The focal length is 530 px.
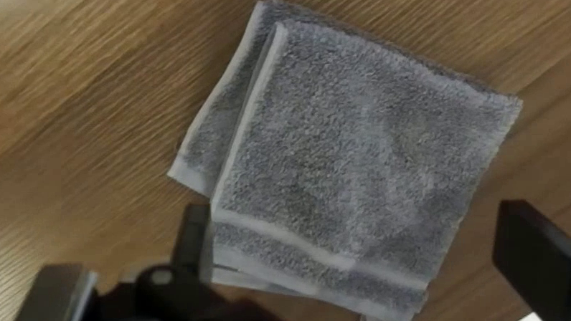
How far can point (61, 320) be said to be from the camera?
0.10m

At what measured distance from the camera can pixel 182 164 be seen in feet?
1.11

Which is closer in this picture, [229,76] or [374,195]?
[229,76]

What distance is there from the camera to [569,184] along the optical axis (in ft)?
1.24

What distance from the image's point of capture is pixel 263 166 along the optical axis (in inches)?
13.10

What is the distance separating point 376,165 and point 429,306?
13.3 cm

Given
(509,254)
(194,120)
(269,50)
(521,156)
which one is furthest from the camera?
(521,156)

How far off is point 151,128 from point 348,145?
12.5 centimetres

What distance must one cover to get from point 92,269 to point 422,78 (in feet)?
0.84

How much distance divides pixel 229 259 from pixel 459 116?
174 mm

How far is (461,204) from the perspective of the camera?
0.36m

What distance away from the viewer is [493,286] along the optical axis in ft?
1.32

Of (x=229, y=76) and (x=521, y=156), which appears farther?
(x=521, y=156)

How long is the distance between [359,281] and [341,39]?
16.9cm

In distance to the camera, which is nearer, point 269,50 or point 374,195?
point 269,50

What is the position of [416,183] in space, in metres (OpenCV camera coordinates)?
(0.086, 0.015, 0.351)

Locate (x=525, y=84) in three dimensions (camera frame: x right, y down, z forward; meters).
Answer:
(0.155, -0.050, 0.347)

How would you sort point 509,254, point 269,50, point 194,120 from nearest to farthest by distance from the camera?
point 509,254 → point 269,50 → point 194,120

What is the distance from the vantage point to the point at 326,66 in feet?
1.00

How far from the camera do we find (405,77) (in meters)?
0.32

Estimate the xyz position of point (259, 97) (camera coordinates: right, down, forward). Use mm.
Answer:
(-16, -37, 311)

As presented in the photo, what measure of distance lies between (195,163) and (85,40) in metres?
0.10

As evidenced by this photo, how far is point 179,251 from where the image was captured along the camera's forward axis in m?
0.13
